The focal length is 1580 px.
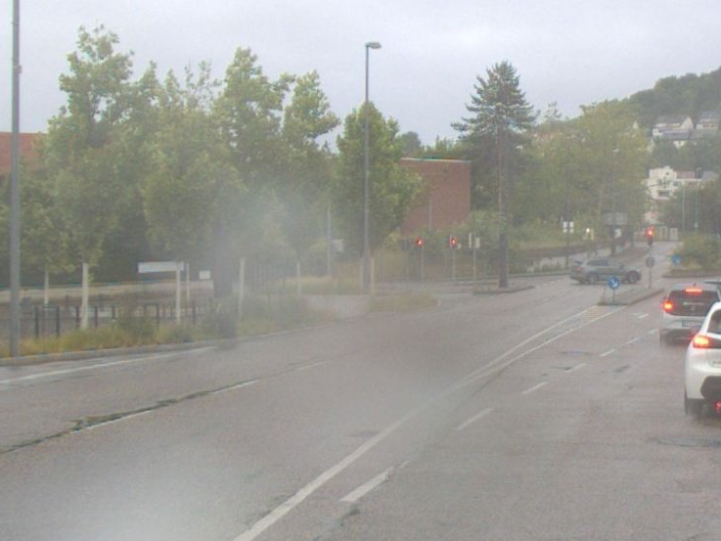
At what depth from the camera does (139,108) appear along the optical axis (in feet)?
115

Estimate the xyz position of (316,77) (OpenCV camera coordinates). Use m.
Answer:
(-1.34, -5.76, 50.50)

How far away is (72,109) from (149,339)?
500 centimetres

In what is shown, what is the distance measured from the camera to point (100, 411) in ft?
65.5

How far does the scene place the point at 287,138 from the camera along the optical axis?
148 feet

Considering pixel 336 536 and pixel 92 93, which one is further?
pixel 92 93

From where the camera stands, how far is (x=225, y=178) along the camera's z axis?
1580 inches

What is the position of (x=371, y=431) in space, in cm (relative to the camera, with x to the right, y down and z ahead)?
(12, 160, 1658)

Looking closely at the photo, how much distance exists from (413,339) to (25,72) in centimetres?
1187

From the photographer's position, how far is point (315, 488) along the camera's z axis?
12.2 meters

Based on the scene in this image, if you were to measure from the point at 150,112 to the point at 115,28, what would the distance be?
6.14ft

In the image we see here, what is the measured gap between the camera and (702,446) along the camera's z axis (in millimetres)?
15568

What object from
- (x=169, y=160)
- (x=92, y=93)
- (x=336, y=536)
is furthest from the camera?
(x=169, y=160)

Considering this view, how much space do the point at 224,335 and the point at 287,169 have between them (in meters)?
8.21

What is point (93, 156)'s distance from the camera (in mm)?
34294

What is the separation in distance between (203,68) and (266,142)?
4401 millimetres

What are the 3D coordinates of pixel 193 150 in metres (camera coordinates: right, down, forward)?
(-4.05, -2.81, 39.92)

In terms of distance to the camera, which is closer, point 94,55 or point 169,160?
point 94,55

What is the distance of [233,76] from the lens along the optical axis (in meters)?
45.0

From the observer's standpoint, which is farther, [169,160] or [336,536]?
[169,160]

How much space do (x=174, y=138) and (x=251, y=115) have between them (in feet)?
17.2

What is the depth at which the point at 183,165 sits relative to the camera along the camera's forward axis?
4025 cm

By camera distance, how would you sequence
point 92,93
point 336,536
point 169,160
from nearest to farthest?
point 336,536 → point 92,93 → point 169,160
